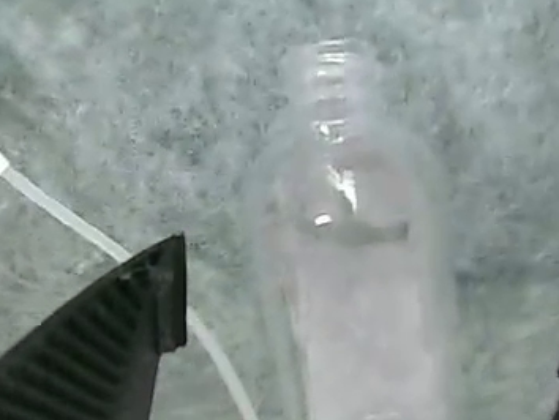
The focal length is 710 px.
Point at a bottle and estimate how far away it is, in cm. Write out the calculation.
Pixel: (346, 204)
Opposite edges: (263, 299), (451, 275)
Apparent span = √((451 - 263)² + (299 - 275)²) = 190 px
True span ≈ 5.0 cm
Distance from the camera = focal length · true span / apparent span = 710 · 5.0 / 190 = 18.7 cm
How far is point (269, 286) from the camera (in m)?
0.189
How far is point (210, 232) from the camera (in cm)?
18.2
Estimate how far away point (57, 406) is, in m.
0.093
